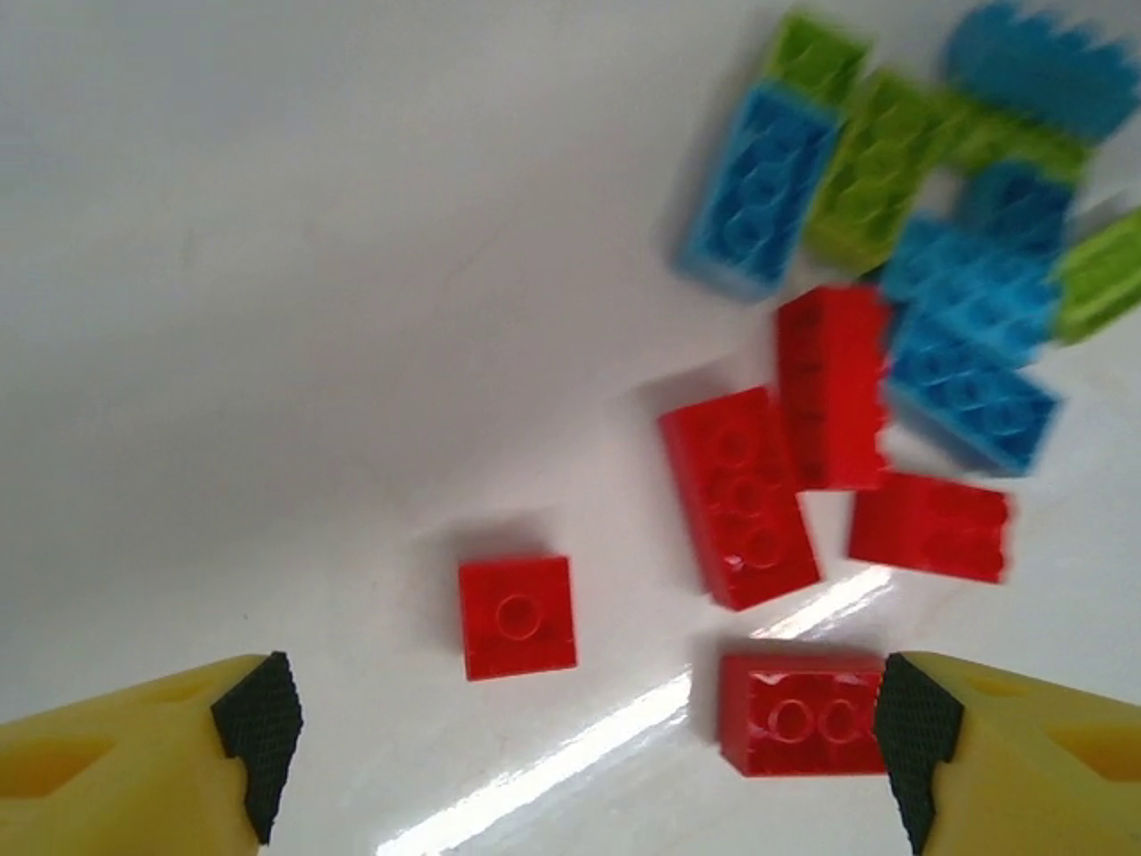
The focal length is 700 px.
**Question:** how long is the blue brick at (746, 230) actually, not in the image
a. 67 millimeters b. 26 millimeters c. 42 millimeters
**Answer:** a

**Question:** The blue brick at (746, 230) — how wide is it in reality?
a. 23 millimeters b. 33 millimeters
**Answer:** b

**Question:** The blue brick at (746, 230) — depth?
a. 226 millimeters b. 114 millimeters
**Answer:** a

